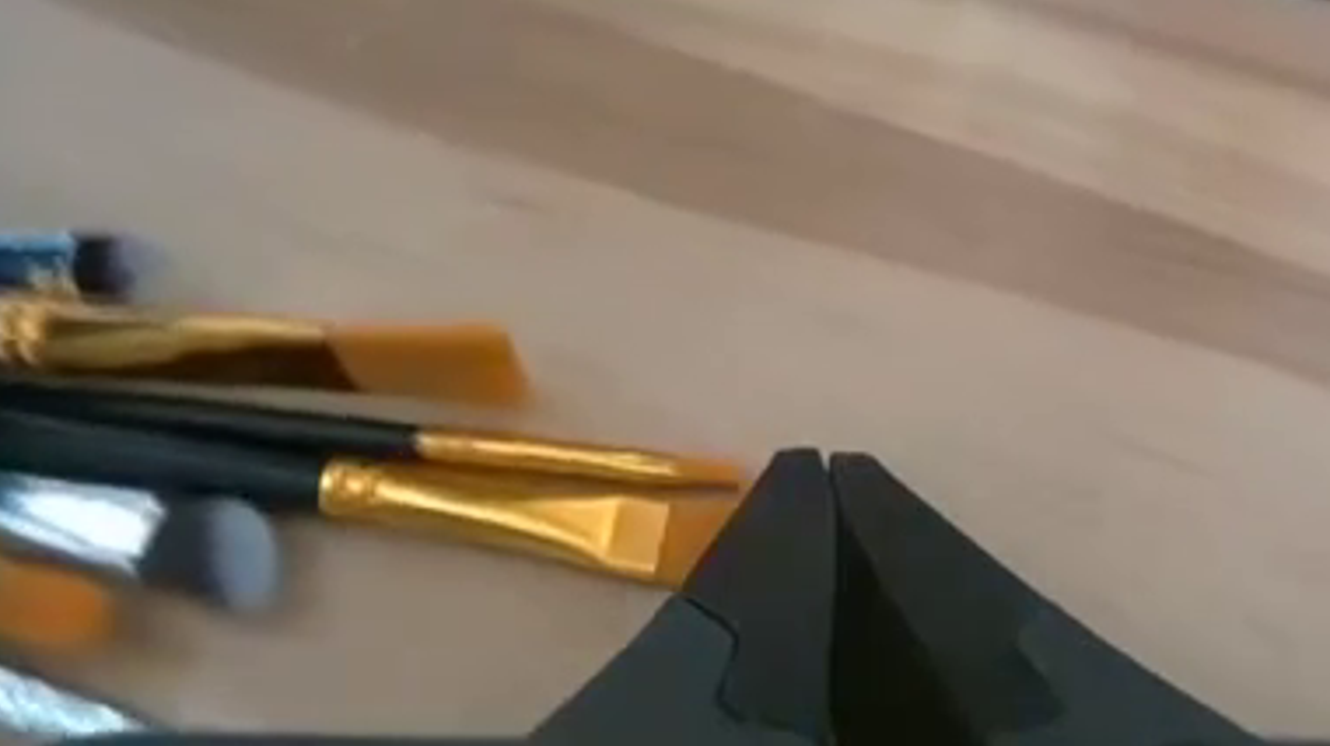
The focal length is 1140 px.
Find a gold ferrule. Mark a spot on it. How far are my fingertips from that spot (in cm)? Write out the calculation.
Where the fingertips would meet: pixel (839, 525), depth ≈ 10.9 cm
Gold ferrule: pixel (579, 530), depth ≈ 10.6 cm
Ahead = object depth − fingertip depth = 10.6 − 10.9 = -0.3 cm
Right of the fingertips ≈ -2.5 cm
Down from the fingertips ≈ 0.0 cm
Distance = √(ahead² + right² + down²) = √((-0.3)² + (-2.5)² + 0.0²) = 2.5 cm
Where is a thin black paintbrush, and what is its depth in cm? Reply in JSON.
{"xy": [215, 418], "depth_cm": 11.5}
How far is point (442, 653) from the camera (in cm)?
10.5
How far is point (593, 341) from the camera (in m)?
0.120
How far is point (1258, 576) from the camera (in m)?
0.102
